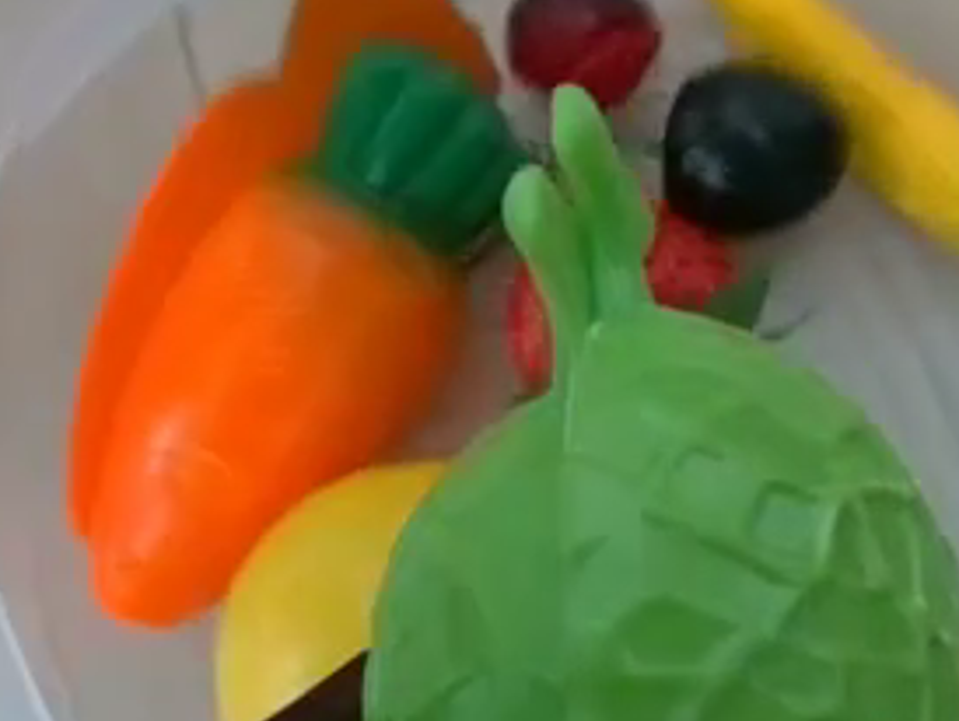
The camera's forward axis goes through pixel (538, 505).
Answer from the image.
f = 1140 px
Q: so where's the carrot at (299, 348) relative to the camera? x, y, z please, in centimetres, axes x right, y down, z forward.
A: -3.7, -2.4, 17.5
